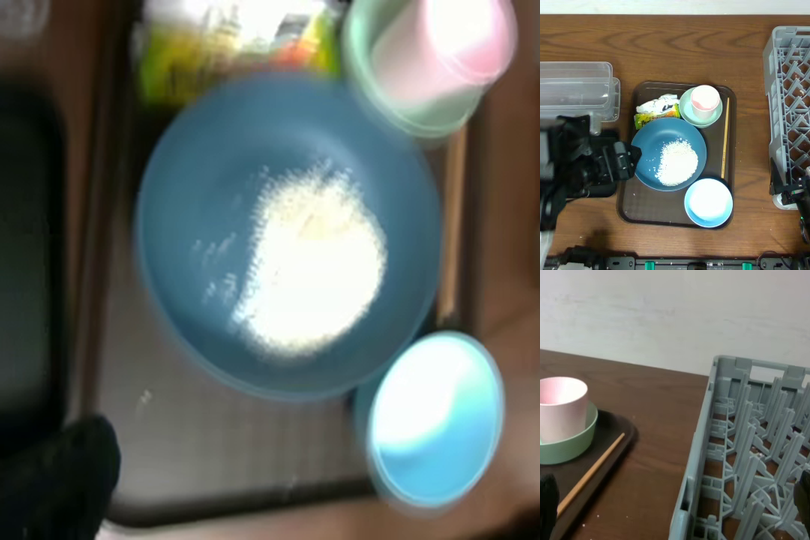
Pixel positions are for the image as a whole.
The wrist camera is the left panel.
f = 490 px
Q: Can you measure the surface at (164, 404) to the surface at (268, 431)?
A: 2.8 in.
Q: Depth estimate for the surface at (282, 147), please.
A: 13.4 in.
Q: Straight-line distance, the surface at (282, 147) to the surface at (194, 453)?
A: 8.2 in.
